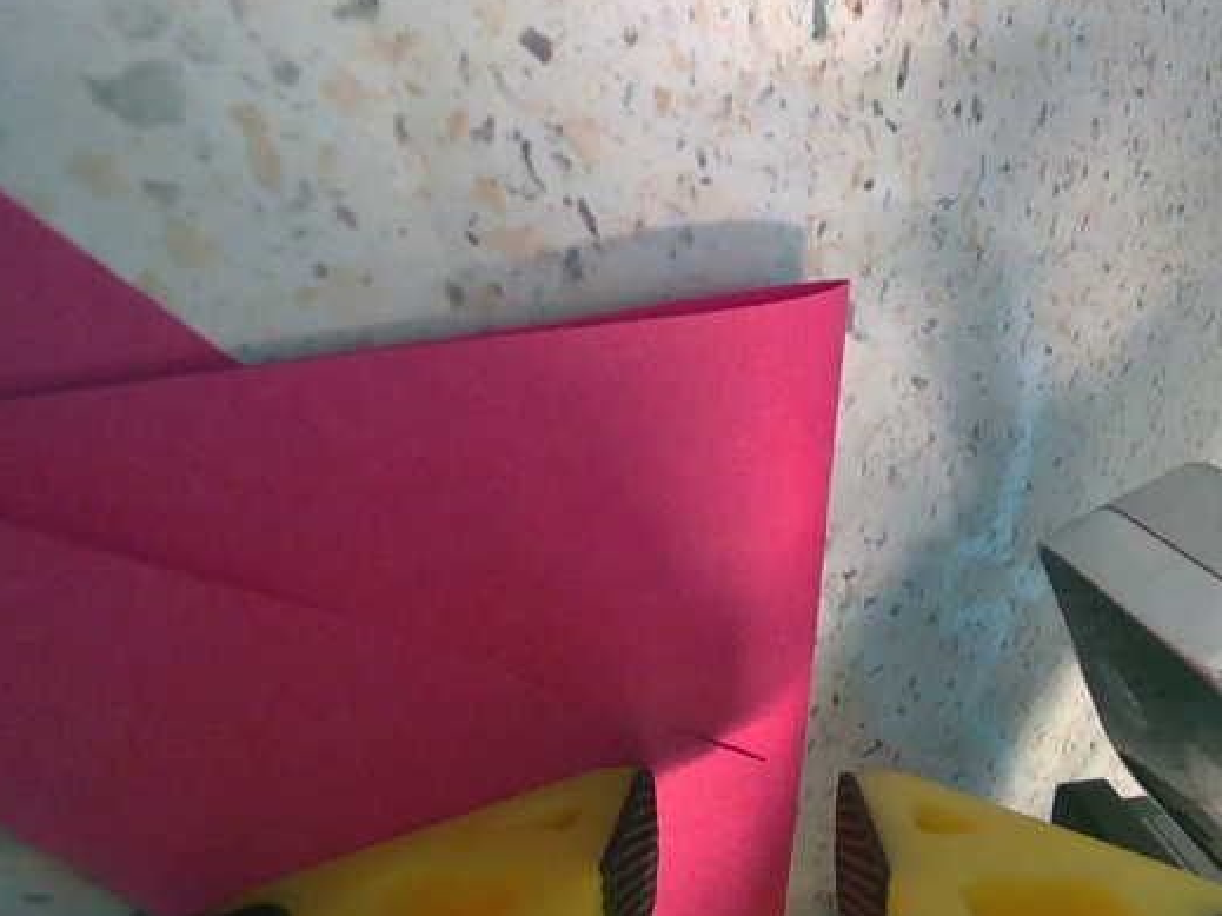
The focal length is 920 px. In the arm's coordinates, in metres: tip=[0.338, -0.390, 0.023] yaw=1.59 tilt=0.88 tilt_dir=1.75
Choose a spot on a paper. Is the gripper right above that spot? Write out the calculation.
Paper: at (450, 547)
Spot straight below the gripper: (679, 773)
Error right in the image ≈ -0.023 m
Error up in the image ≈ 0.034 m
Image right, in the arm's axes = (cos(yaw), sin(yaw)) = (cos(1.59), sin(1.59)) = (-0.019, 1.000)
Image up, in the arm's axes = (-sin(yaw), cos(yaw)) = (-1.000, -0.019)
Move = error right × image right + error up × image up = -0.023 × (-0.019, 1.000) + 0.034 × (-1.000, -0.019) = (-0.034, -0.024) m
Goal = tip + move = (0.338, -0.390) + (-0.034, -0.024) = (0.304, -0.414) m
Distance to move = √((-0.034)² + (-0.024)²) = 0.042 m
Lined up (within 0.02 m)? 0.042 ≥ 0.02, so no
